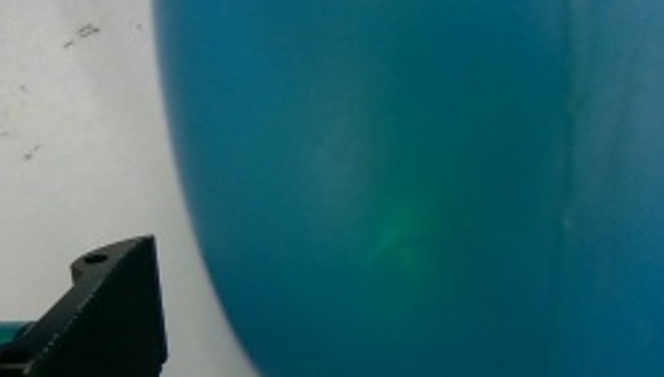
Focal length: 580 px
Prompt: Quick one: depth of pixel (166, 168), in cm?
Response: 21.6 cm

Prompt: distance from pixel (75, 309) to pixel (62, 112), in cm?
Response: 17.0 cm

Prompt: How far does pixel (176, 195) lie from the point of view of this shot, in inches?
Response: 8.3 in

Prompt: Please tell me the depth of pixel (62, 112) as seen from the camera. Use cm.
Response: 22.6 cm

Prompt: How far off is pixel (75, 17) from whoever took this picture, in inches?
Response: 9.8 in

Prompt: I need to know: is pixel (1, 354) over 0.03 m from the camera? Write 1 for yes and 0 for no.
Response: 1

